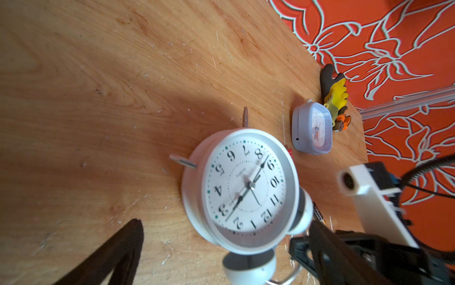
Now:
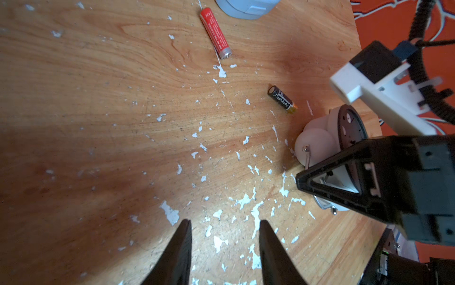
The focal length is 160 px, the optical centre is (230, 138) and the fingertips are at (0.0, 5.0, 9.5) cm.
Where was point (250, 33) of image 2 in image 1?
[304, 161]
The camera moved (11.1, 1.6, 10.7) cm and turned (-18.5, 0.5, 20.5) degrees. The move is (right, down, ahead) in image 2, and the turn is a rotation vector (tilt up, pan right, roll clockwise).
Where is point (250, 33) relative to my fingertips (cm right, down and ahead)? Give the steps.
Same point in image 1: (304, 161)
Lens distortion: small
Without the rotation = (304, 161) rotated by (18.5, -0.5, -20.5) degrees = (299, 82)
Disparity in x = 299 − 250 = 49 px
Pixels from centre = 299 − 230 = 69 px
Depth = (focal length × move right − pixels from centre × move ahead) / disparity = (160 × 11.1 − 69 × 10.7) / 49 = (1776 − 738.3) / 49 = 1037.7 / 49 = 21.2 cm
Right of the camera ≈ 2.7 cm
Down from the camera ≈ -13.0 cm
From the fingertips = (right, down, depth) − fingertips = (2.7, -13.0, 21.2) − (0.0, 5.0, 9.5) = (2.7, -18.0, 11.7) cm
Between the fingers? no
